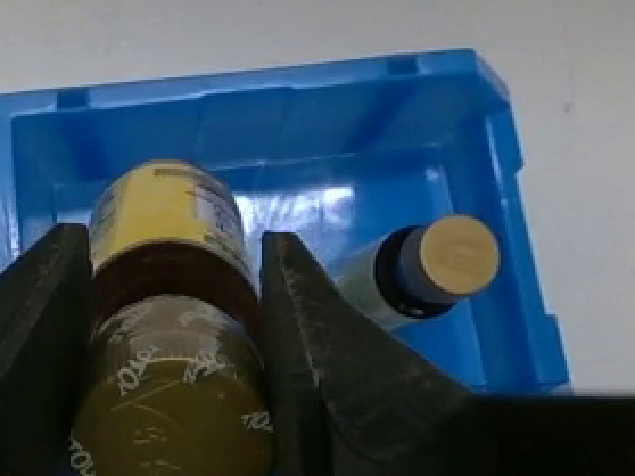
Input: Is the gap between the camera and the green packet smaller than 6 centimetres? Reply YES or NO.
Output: Not in view.
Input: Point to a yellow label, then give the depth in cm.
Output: 169,208, 14.8 centimetres
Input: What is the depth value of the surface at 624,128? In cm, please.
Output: 49.9
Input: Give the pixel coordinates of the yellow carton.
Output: No yellow carton in this image.
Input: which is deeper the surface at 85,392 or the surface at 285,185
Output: surface at 285,185
